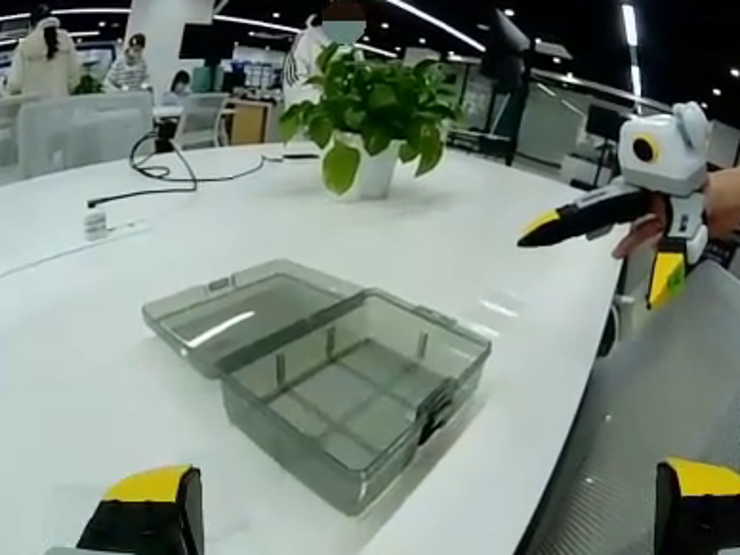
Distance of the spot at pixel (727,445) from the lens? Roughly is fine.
In camera coordinates, the spot at pixel (727,445) has a depth of 13 cm.
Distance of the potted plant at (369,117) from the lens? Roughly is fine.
In camera coordinates, the potted plant at (369,117) has a depth of 70 cm.
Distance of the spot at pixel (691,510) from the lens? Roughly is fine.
In camera coordinates, the spot at pixel (691,510) has a depth of 6 cm.
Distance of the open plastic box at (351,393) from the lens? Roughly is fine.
In camera coordinates, the open plastic box at (351,393) has a depth of 29 cm.
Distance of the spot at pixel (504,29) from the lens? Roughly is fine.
In camera coordinates, the spot at pixel (504,29) has a depth of 182 cm.
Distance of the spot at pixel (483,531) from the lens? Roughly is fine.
In camera coordinates, the spot at pixel (483,531) has a depth of 19 cm.
